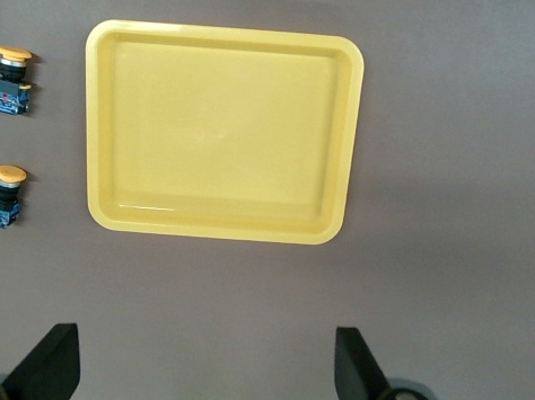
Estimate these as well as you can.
- If I want the jaws centered on the yellow tray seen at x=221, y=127 vertically in the wrist view, how far up or down do I go? Use a full sentence.
- Aligning the fingers with the yellow tray, as seen in the wrist camera, takes a vertical move of 0.077 m up.
- Tell me the along-axis distance from the gripper's tips to the yellow tray. Use a full sentence.
- The axial distance from the jaws to the yellow tray is 0.415 m.
